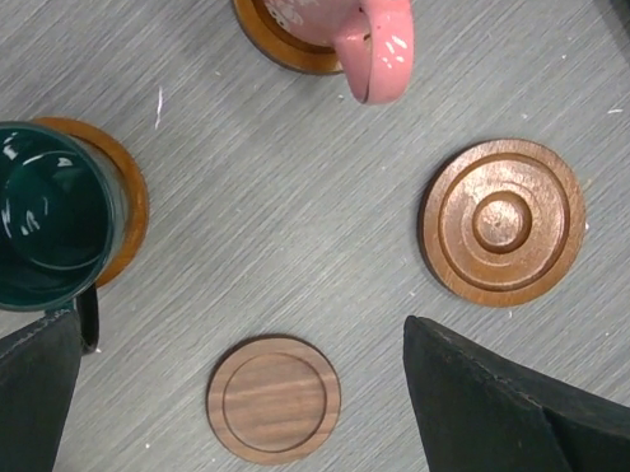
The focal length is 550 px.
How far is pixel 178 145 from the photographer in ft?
1.11

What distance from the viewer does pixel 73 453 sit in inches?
13.60

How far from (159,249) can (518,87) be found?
254 millimetres

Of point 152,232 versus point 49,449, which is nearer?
point 49,449

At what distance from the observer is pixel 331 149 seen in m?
0.36

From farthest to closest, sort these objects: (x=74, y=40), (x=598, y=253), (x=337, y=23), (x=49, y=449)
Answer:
(x=598, y=253) > (x=74, y=40) > (x=337, y=23) > (x=49, y=449)

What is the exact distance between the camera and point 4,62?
31.4 cm

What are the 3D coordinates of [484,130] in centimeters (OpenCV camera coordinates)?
(10.8, -6.8, 37.4)

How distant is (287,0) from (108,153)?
13.4 cm

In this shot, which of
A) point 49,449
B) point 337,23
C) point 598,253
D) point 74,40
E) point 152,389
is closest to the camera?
point 49,449

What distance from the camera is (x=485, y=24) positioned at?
0.37m

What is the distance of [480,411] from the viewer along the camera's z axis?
0.10 meters

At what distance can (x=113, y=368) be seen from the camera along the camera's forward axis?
345mm

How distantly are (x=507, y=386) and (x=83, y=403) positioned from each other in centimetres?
32.1

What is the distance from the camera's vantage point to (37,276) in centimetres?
29.7

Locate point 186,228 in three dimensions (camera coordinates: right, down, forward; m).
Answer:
(-0.083, -0.005, 0.345)

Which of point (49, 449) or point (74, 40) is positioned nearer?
point (49, 449)

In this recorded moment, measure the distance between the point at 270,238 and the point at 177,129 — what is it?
3.56 inches

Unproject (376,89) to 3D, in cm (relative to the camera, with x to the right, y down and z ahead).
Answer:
(2.6, -6.4, 24.8)

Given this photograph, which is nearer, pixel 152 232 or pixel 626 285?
pixel 152 232

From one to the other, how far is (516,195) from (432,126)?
2.78 inches

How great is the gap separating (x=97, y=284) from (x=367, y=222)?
17.7 centimetres

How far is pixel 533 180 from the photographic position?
0.37 m
